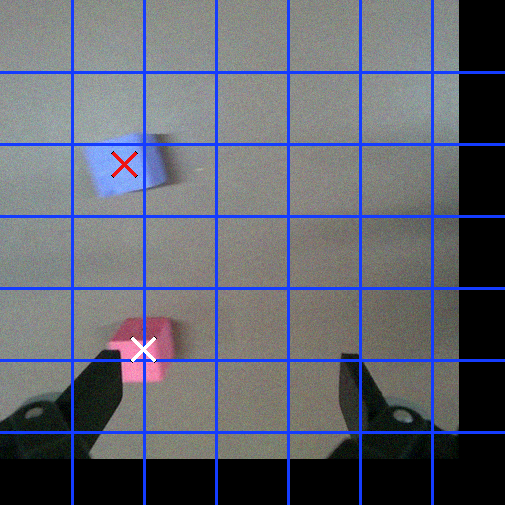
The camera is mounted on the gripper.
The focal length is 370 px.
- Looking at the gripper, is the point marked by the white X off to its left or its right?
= left
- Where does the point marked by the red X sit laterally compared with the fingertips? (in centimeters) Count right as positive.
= -13.0
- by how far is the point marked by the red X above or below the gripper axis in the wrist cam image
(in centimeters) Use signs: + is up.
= +11.5
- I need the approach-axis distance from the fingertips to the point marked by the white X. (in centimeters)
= 28.2
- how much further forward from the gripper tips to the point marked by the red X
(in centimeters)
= 24.4
